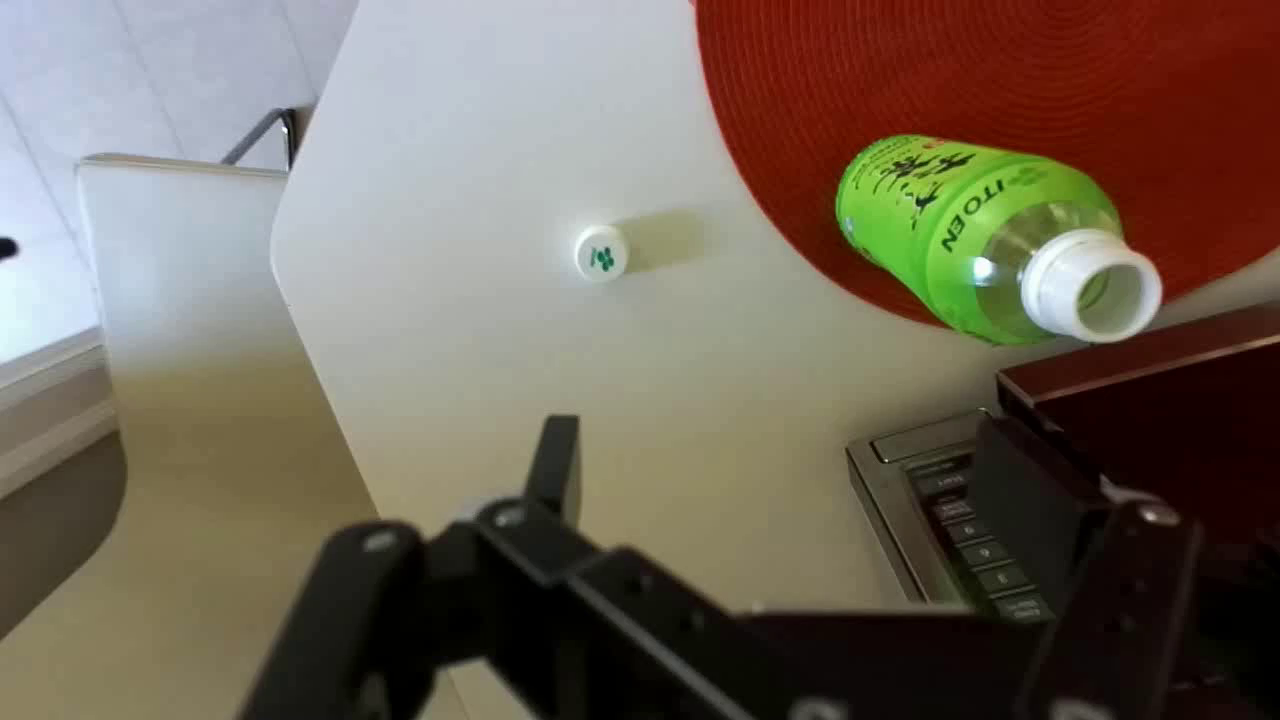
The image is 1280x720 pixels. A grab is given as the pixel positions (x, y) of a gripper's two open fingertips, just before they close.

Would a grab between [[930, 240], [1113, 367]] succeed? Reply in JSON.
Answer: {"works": true}

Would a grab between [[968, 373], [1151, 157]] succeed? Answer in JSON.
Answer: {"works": true}

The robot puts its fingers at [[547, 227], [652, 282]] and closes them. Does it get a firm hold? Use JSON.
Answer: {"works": true}

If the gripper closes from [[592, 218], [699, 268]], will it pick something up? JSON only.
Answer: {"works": false, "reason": "slips"}

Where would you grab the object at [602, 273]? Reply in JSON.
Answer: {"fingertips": [[560, 234], [643, 270]]}

